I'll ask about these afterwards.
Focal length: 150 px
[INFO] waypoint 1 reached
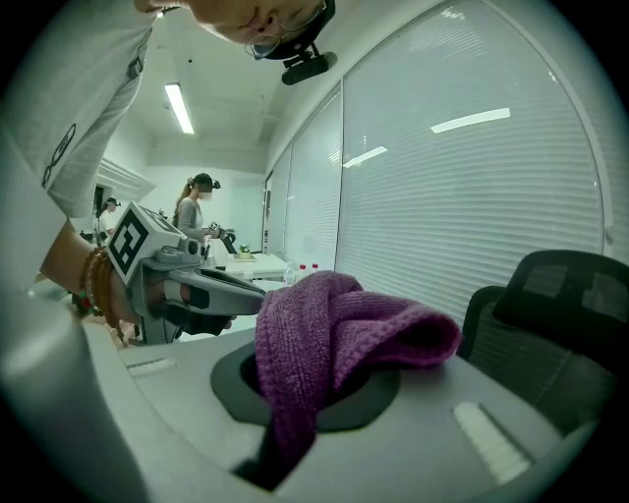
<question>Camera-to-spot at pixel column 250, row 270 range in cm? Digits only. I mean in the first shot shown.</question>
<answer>126.2</answer>
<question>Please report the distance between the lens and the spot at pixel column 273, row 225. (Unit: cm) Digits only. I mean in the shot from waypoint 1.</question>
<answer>260.4</answer>
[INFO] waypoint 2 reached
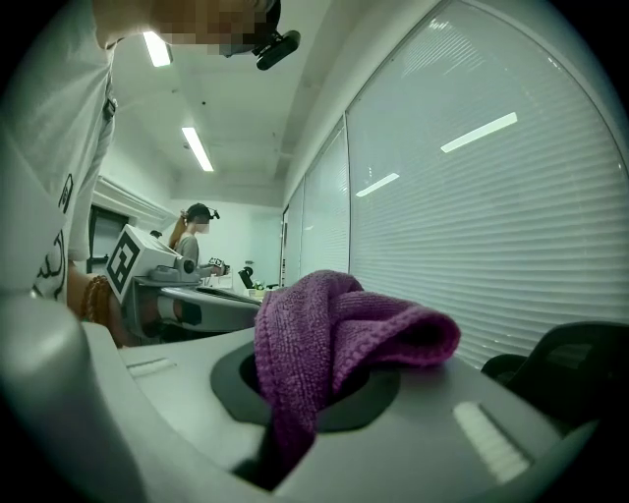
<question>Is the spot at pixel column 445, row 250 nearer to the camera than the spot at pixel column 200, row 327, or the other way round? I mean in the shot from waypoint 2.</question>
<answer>spot at pixel column 200, row 327</answer>
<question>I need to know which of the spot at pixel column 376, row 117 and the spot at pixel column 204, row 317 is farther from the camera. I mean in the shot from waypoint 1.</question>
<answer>spot at pixel column 376, row 117</answer>
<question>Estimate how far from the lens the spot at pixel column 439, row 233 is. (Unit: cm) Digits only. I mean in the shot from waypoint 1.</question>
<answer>41.7</answer>
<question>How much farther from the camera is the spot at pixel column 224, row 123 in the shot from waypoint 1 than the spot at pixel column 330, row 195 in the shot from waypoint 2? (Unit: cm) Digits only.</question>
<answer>130.7</answer>
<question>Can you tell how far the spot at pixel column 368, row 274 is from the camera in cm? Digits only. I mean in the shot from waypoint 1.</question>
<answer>73.1</answer>
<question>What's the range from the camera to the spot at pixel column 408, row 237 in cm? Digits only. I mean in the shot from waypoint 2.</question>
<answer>53.3</answer>
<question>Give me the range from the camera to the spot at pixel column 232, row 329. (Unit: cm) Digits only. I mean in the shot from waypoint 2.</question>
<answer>11.5</answer>
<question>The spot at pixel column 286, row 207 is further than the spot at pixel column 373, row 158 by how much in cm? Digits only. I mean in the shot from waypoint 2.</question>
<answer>290.3</answer>
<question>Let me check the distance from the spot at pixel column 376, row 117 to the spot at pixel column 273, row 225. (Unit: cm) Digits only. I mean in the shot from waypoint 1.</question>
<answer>227.9</answer>
